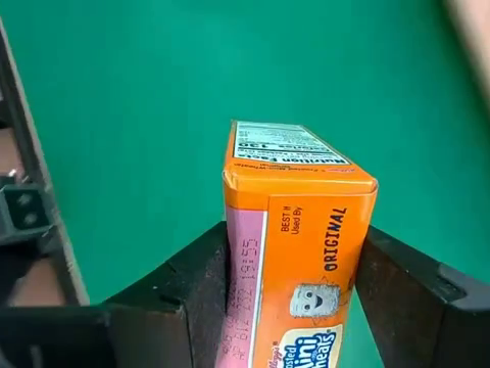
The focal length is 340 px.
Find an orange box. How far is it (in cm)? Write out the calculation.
Pixel: (300, 193)
Edges: (231, 244), (361, 249)
Size in pixels = √((361 − 231)² + (249 − 244)²) = 130 px
Real size ≈ 3.5 cm
Distance = focal length × real size / size in pixels = 340 × 3.5 / 130 = 9.2 cm
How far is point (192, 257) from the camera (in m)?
0.08
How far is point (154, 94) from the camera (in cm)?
31.7
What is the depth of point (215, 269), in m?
0.08
